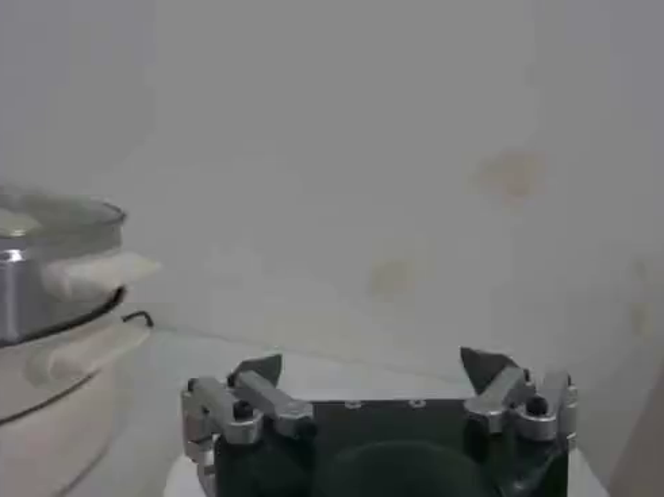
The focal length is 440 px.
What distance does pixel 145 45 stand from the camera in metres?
0.647

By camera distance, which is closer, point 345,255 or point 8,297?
point 8,297

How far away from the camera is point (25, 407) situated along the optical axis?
31.4 centimetres

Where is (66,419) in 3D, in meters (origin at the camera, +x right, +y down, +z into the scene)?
(-0.208, 0.134, 0.351)

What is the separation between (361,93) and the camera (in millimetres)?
613

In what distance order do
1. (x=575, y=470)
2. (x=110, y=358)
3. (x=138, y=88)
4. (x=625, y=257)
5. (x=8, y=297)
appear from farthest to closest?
(x=138, y=88) > (x=625, y=257) > (x=575, y=470) > (x=110, y=358) > (x=8, y=297)

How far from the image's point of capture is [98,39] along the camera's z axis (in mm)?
656

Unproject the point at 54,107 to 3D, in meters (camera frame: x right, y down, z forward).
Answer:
(-0.420, -0.214, 0.686)

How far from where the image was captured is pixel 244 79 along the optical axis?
2.078 ft

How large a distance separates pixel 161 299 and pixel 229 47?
1.293 ft

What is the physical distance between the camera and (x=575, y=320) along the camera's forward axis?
0.627 m

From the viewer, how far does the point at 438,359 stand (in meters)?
0.667

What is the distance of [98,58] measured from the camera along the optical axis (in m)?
0.661

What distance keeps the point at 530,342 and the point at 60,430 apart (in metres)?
0.588

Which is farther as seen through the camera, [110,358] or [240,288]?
[240,288]

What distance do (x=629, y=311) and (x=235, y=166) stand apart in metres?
0.613

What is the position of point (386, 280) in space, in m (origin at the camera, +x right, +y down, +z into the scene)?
(0.081, 0.048, 0.657)

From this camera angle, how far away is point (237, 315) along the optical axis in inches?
27.60

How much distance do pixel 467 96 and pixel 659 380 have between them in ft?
1.663

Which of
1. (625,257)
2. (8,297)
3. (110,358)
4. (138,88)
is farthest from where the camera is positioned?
(138,88)

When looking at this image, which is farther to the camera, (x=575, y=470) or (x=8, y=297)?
(x=575, y=470)

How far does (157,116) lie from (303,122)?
22.0 cm

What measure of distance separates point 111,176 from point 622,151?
742 millimetres
